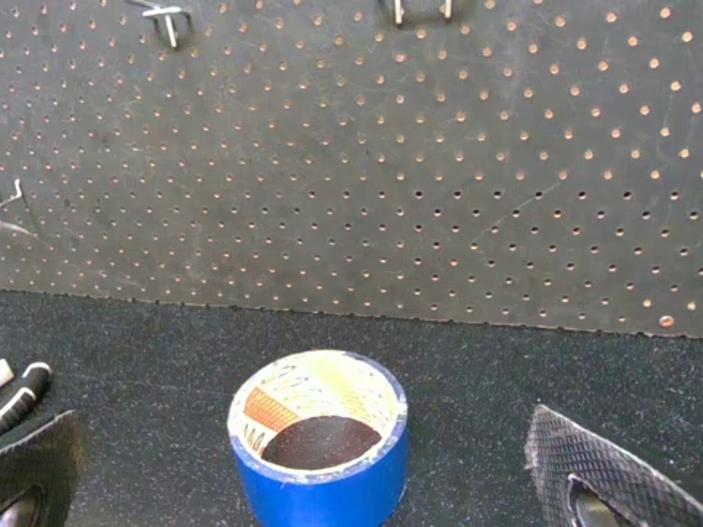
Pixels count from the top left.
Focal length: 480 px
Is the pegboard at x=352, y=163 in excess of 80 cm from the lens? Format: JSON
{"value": false}

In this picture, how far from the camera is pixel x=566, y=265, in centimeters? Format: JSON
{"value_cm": 35.6}

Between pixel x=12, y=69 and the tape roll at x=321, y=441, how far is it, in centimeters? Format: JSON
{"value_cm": 38.0}

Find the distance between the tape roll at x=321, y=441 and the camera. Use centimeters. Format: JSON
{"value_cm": 30.0}

